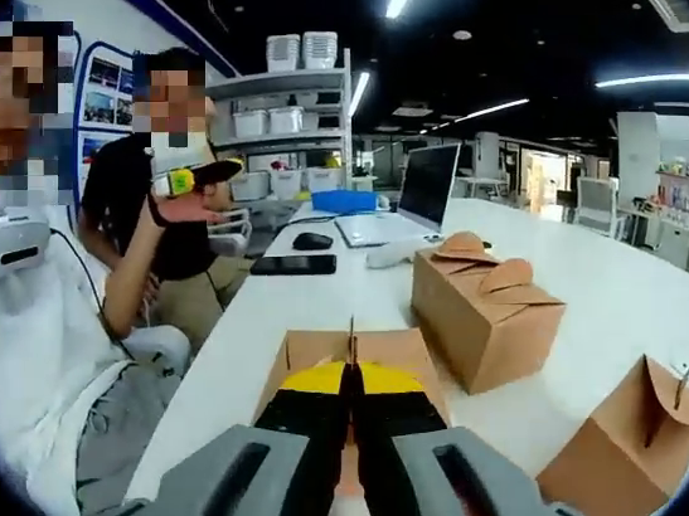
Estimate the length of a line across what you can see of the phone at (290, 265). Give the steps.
True span ≈ 16.3 cm
Endpoints: (252, 267), (335, 264)
Span in the image = sqrt((335 - 252)^2 + (267 - 264)^2) = 83 px
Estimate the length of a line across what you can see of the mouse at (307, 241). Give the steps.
True span ≈ 9.2 cm
Endpoints: (294, 241), (331, 241)
Span in the image = 331 - 294 = 37 px
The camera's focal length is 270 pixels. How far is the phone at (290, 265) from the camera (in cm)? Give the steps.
Distance = focal length * true span / span in the image = 270 * 16.3 / 83 = 53.0 cm
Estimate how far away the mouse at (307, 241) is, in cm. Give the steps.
Distance = focal length * true span / span in the image = 270 * 9.2 / 37 = 67.1 cm
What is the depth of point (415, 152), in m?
0.896
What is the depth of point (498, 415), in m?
0.163
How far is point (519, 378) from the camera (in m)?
0.193
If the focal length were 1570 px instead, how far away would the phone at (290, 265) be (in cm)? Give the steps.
Distance = focal length * true span / span in the image = 1570 * 16.3 / 83 = 308.3 cm
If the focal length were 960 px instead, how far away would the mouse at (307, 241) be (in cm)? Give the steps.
Distance = focal length * true span / span in the image = 960 * 9.2 / 37 = 238.7 cm
